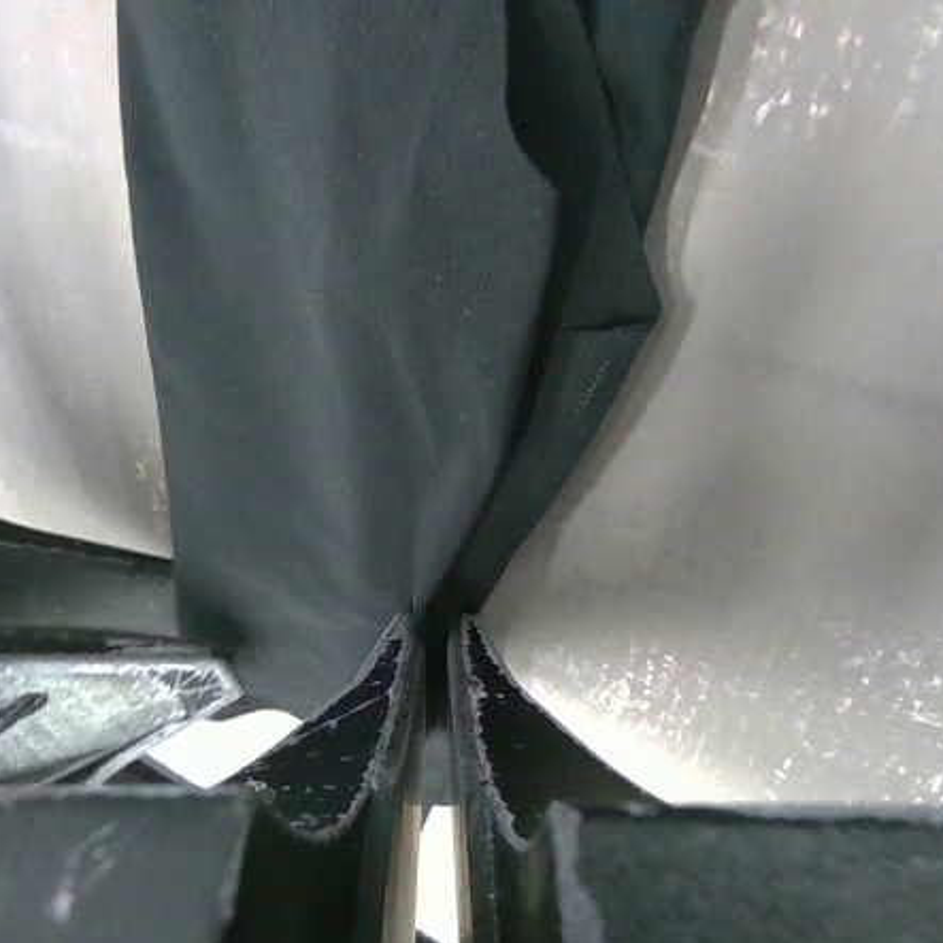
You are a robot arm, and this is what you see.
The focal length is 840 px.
the dark fabric seen at (390, 196) offset left or right of the jaws: Left: 5mm.
forward distance from the jaw tips along the gripper's axis to the dark fabric seen at (390, 196): 23mm.
